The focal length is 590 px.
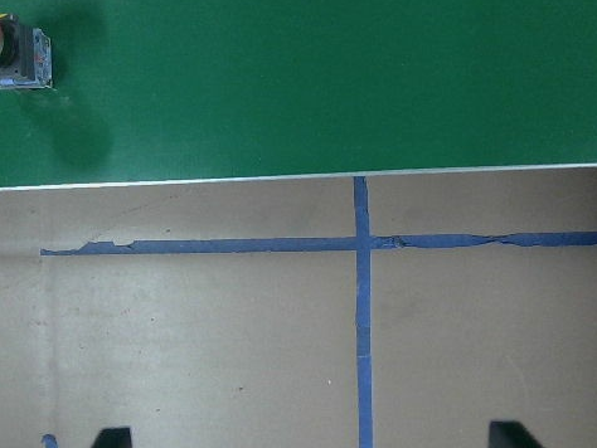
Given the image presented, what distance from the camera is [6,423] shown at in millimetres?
456

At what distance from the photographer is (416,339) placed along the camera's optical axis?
1.436 ft

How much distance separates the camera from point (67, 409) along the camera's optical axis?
453 millimetres

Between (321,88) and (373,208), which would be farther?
(373,208)

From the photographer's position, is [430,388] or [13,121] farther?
[430,388]

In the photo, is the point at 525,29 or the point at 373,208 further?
the point at 373,208

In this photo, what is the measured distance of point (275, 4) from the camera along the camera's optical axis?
363mm

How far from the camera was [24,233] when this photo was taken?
0.45 metres

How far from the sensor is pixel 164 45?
0.37 meters

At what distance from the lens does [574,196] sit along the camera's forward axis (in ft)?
1.40

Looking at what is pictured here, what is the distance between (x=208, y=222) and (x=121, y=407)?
161mm

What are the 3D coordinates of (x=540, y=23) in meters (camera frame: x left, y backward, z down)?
(-0.143, -0.356, -0.119)

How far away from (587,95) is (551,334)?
17.4 centimetres

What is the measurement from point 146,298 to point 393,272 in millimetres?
189

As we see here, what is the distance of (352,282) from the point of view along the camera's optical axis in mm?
438

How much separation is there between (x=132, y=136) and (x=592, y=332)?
0.35m

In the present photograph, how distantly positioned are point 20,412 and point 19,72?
0.27 metres

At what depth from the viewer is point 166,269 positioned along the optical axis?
44.5 cm

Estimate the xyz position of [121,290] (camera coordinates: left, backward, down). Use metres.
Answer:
(0.137, -0.447, 0.051)

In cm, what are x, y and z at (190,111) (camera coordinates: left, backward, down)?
(6.8, -36.6, -7.1)

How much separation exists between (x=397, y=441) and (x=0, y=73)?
1.213 ft
